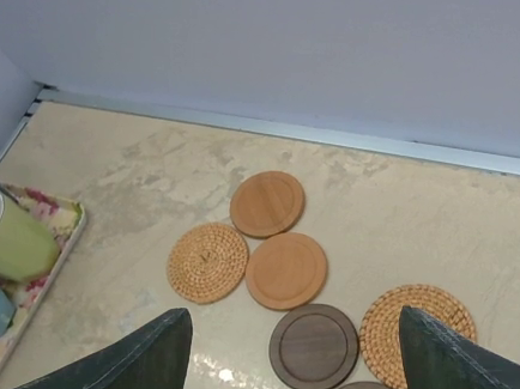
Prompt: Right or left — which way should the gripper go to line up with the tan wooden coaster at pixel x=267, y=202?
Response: left

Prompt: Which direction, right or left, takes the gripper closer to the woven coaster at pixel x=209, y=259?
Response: left

